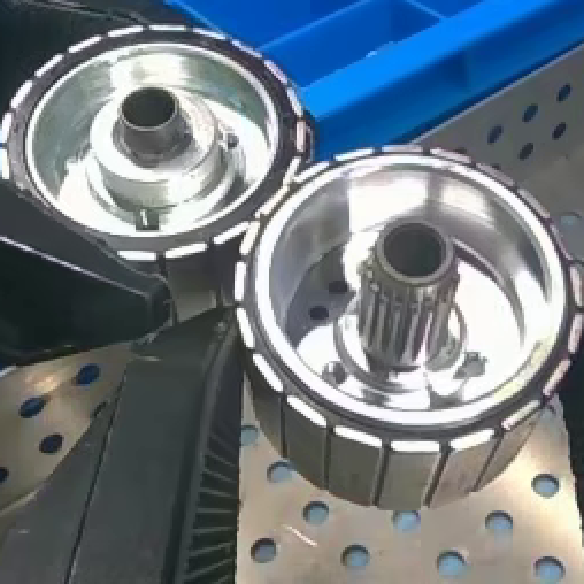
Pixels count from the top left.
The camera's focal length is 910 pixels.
How much is the width of the ribbed silver metal roller at pixel 405,286 (centimeters)? Tell me briefly. Answer: 3.5 cm wide.
I'd like the distance from the camera to the ribbed silver metal roller at pixel 405,286. Answer in centimeters. Tell me briefly. Answer: About 9.0 cm from the camera.
